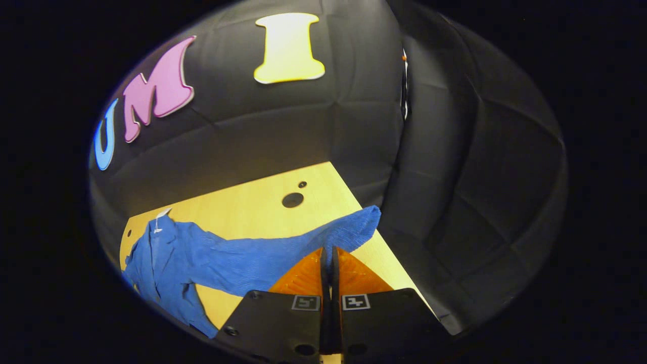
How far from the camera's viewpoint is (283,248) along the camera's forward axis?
0.831 feet

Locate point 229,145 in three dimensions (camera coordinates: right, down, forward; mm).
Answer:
(-263, -127, 377)

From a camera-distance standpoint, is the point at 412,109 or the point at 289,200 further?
the point at 412,109

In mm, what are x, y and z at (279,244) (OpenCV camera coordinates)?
(-81, 118, 260)

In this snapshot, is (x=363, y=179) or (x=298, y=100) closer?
(x=298, y=100)

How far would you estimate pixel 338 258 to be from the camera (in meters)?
0.119

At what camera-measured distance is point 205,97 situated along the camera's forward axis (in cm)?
25.4

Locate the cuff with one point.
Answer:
(367, 219)

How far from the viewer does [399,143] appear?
0.559m

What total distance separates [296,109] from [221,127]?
207mm

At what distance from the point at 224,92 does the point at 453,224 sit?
0.865 meters

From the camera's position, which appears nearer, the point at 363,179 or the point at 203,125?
the point at 203,125

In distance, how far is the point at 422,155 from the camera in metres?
0.490

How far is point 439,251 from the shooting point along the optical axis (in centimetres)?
52.9

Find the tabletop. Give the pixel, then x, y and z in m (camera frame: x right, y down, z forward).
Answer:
(252,202), at (-0.194, 0.050, 0.400)

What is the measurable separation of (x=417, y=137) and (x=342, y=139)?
27.5 cm

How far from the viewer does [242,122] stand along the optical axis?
13.58 inches

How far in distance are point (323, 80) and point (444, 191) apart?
565mm

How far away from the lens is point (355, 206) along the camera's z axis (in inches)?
13.73
